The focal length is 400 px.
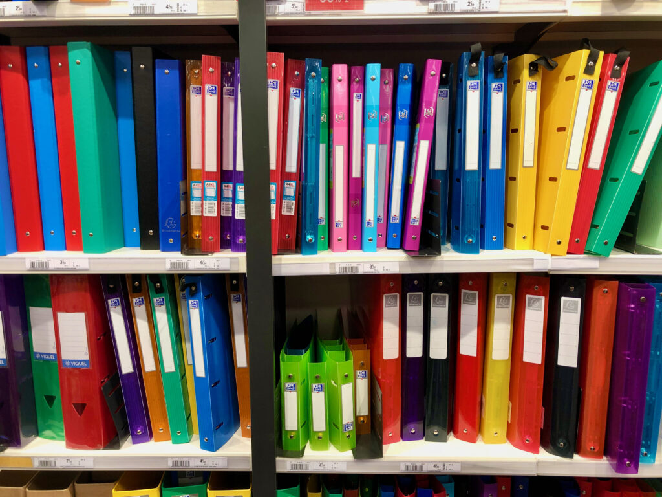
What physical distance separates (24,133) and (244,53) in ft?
2.00

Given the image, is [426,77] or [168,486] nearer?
[426,77]

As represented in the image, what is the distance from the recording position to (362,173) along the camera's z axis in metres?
1.03

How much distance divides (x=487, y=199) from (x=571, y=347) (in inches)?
17.2

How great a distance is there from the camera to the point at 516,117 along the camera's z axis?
102 cm

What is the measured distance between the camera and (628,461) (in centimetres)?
103

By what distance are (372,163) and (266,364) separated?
1.84ft

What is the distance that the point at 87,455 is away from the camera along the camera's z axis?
42.2 inches

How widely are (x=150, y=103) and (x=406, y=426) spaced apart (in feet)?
3.58

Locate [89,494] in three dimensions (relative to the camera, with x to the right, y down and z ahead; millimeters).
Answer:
(-709, 723, 1188)

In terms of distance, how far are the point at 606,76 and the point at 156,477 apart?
1.63 meters

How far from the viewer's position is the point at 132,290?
108 centimetres

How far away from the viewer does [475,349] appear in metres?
1.09

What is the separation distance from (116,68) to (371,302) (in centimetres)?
92

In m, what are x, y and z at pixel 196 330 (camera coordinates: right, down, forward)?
(-0.35, 0.21, 1.05)

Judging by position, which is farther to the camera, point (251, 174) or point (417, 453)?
point (417, 453)

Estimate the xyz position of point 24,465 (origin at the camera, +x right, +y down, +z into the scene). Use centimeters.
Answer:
(-81, 58, 107)

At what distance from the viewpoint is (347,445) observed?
1.07 metres

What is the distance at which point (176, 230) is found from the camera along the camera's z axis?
41.3 inches

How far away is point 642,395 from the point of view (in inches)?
40.6
